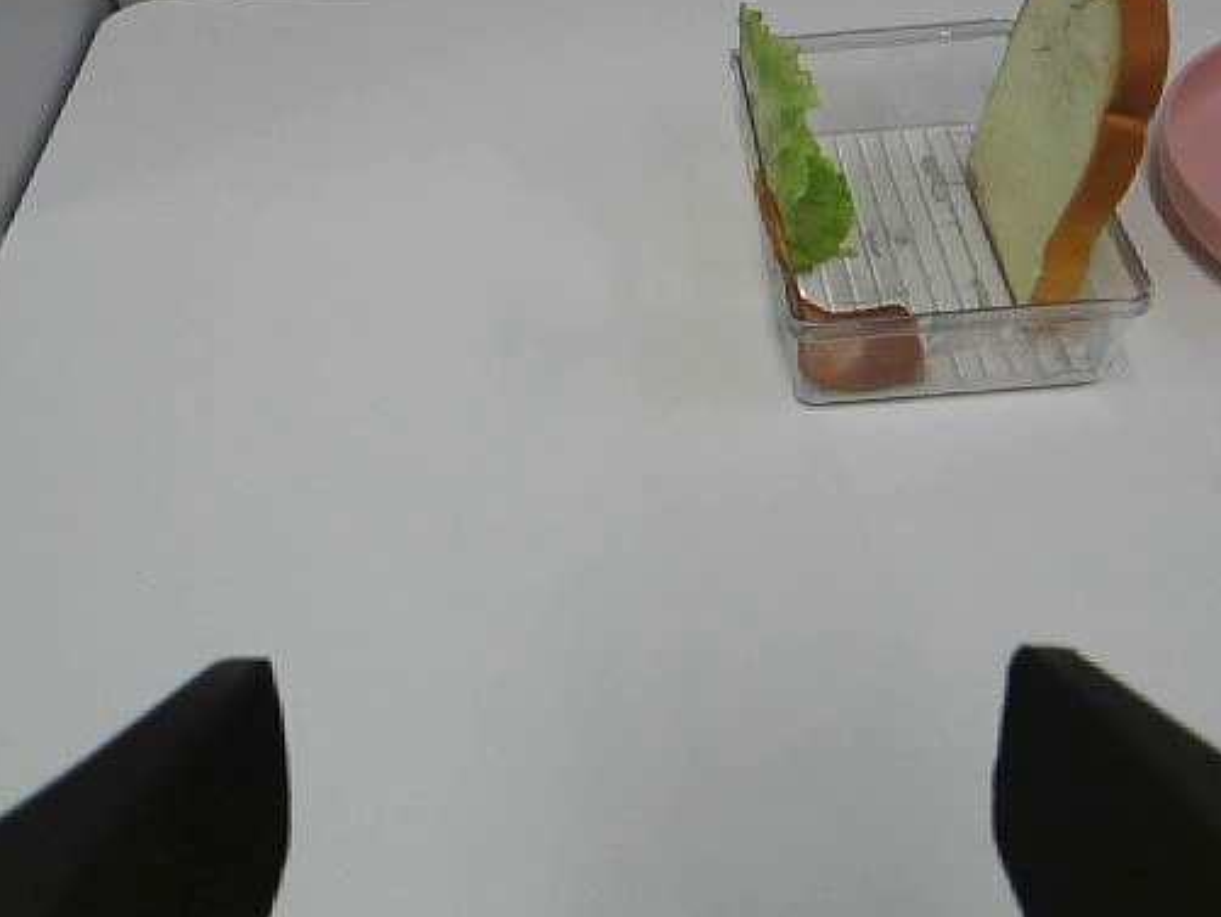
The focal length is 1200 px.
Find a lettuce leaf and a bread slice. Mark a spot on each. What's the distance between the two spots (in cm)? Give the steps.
Lettuce leaf: at (813, 193), depth ≈ 48.6 cm
Bread slice: at (1083, 74), depth ≈ 43.7 cm
Gap across the image ≈ 9.6 cm
Depth gap = 48.6 - 43.7 = 4.9 cm
Straight-line distance = sqrt(gap across the image^2 + depth gap^2) = sqrt(9.6^2 + 4.9^2) = 10.8 cm
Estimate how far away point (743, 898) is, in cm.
34.9
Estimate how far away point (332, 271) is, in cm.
53.3
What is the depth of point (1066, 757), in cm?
10.4
